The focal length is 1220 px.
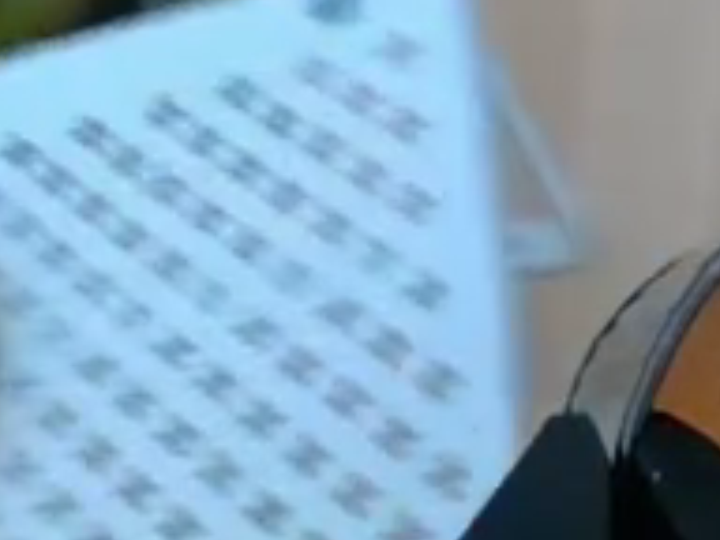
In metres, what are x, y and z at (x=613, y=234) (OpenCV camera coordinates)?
(0.074, -0.010, 0.346)

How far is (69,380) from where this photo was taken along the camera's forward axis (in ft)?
0.746

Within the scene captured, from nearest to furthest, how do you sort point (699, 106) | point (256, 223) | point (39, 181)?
point (256, 223), point (39, 181), point (699, 106)

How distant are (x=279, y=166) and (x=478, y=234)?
42 millimetres

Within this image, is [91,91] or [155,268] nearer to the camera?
[155,268]

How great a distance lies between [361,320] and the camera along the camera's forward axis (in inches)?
8.25

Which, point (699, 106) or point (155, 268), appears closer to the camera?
point (155, 268)

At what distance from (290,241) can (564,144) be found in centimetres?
16.4

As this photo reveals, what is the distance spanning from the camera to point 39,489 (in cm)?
22.1

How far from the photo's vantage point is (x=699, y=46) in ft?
1.169

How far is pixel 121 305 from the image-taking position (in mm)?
229

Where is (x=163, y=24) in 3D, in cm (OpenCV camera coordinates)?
(-3.9, -5.0, 25.0)

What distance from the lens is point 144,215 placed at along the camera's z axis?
0.769 feet

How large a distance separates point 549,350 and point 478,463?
0.152 meters

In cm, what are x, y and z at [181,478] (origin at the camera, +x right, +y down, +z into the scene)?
(-3.0, 3.5, 21.2)

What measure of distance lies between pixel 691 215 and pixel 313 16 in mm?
149

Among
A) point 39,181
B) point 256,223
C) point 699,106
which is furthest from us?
point 699,106

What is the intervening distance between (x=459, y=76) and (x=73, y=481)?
99 millimetres

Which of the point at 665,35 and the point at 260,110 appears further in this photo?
the point at 665,35

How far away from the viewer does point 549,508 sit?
83mm

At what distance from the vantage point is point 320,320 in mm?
212

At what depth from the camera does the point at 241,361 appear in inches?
8.49
